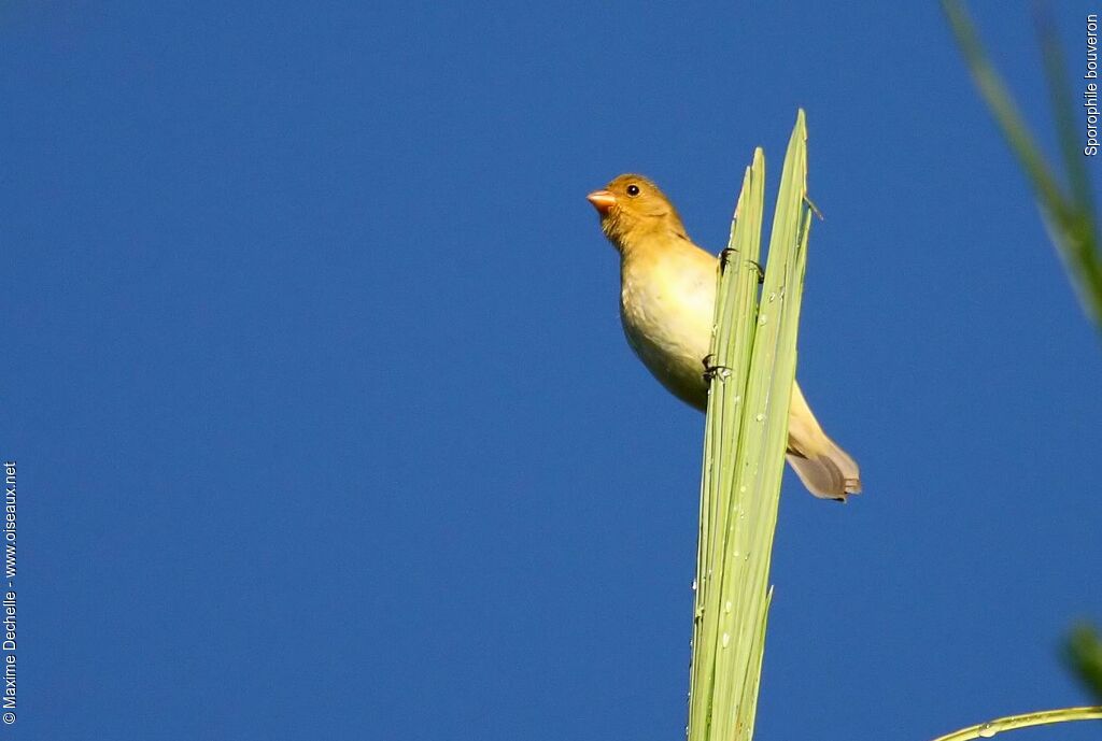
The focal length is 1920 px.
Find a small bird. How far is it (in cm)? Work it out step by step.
Pixel: (690, 319)
Endpoints: (595, 191), (839, 500)
Size in pixels = sqrt((839 - 595)^2 + (500 - 191)^2) = 394 px
True size: about 10.2 cm
Distance from the camera = focal length * true size / size in pixels = 1920 * 10.2 / 394 = 49.7 cm
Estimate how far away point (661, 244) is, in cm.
51.1
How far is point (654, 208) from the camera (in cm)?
53.7
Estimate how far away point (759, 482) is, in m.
0.25
